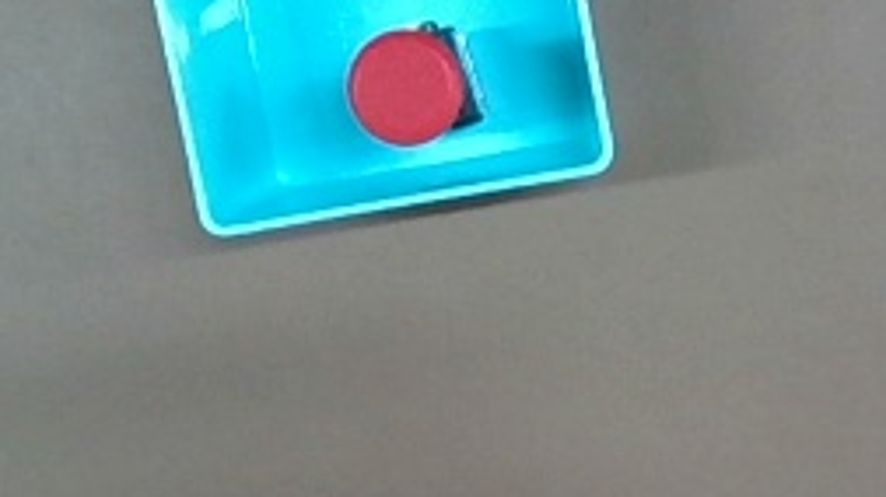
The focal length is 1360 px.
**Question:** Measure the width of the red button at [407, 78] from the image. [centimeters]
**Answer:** 4.0 cm

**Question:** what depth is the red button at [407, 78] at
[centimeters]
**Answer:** 45.0 cm

